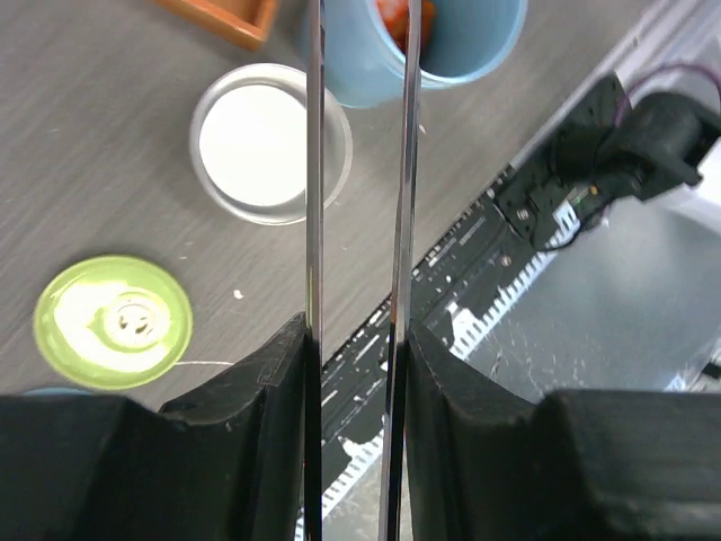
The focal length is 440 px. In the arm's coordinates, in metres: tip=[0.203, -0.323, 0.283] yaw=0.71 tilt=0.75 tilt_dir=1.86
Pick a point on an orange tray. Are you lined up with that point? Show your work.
Orange tray: pixel (239, 23)
Going straight down, the gripper lands at: (249, 231)
Error right in the image ≈ -0.009 m
Error up in the image ≈ 0.153 m
Image right, in the arm's axes = (cos(yaw), sin(yaw)) = (cos(0.71), sin(0.71)) = (0.758, 0.652)
Image up, in the arm's axes = (-sin(yaw), cos(yaw)) = (-0.652, 0.758)
Move = error right * image right + error up * image up = -0.009 * (0.758, 0.652) + 0.153 * (-0.652, 0.758) = (-0.107, 0.110) m
Goal = tip + move = (0.203, -0.323) + (-0.107, 0.110) = (0.096, -0.213) m
Distance to move = sqrt((-0.107)^2 + 0.110^2) = 0.153 m
Lined up (within 0.02 m)? 0.153 >= 0.02, so no
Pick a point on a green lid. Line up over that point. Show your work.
Green lid: pixel (114, 318)
Going straight down, the gripper lands at: (249, 231)
Error right in the image ≈ -0.112 m
Error up in the image ≈ -0.067 m
Image right, in the arm's axes = (cos(yaw), sin(yaw)) = (cos(0.71), sin(0.71)) = (0.758, 0.652)
Image up, in the arm's axes = (-sin(yaw), cos(yaw)) = (-0.652, 0.758)
Move = error right * image right + error up * image up = -0.112 * (0.758, 0.652) + (-0.067) * (-0.652, 0.758) = (-0.041, -0.124) m
Goal = tip + move = (0.203, -0.323) + (-0.041, -0.124) = (0.162, -0.447) m
Distance to move = sqrt((-0.041)^2 + (-0.124)^2) = 0.131 m
Lined up already (within 0.02 m)? 0.131 >= 0.02, so no
